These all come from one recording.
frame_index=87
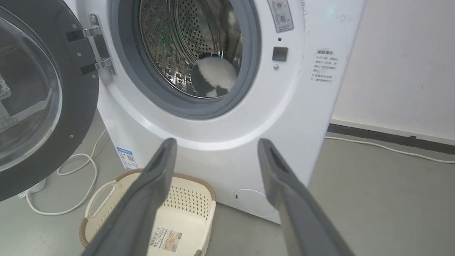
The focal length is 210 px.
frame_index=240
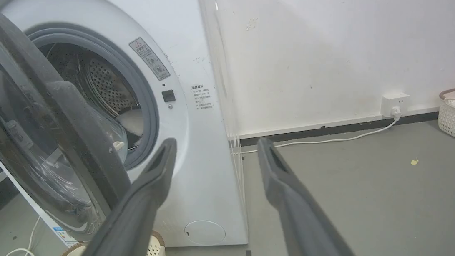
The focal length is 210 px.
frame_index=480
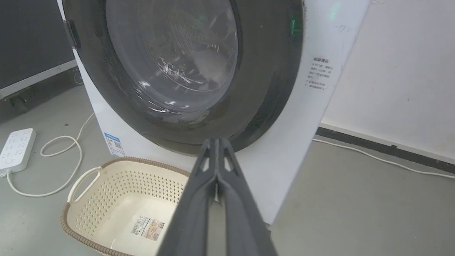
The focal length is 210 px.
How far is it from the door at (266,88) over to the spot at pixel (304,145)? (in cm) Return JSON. {"answer_cm": 15.3}
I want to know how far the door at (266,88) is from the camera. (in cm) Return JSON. {"answer_cm": 30.7}
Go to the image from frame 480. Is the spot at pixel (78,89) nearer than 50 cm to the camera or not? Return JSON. {"answer": false}
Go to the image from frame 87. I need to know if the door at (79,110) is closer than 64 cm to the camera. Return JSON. {"answer": true}
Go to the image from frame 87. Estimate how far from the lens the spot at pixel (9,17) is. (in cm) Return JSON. {"answer_cm": 29.9}
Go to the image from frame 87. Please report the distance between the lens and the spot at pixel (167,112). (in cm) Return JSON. {"answer_cm": 51.4}
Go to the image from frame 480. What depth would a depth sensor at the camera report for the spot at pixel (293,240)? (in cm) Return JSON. {"answer_cm": 58.8}
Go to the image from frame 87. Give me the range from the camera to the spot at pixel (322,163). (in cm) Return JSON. {"answer_cm": 80.2}
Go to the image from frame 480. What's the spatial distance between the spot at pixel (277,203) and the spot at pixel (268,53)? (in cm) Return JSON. {"answer_cm": 37.7}
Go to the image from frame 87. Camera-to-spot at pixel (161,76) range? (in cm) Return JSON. {"answer_cm": 56.3}
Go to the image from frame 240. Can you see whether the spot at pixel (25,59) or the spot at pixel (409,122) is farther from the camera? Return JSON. {"answer": "spot at pixel (409,122)"}
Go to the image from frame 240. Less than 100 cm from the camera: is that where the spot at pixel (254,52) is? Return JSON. {"answer": true}
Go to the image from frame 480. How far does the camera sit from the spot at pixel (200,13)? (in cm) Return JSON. {"answer_cm": 35.8}
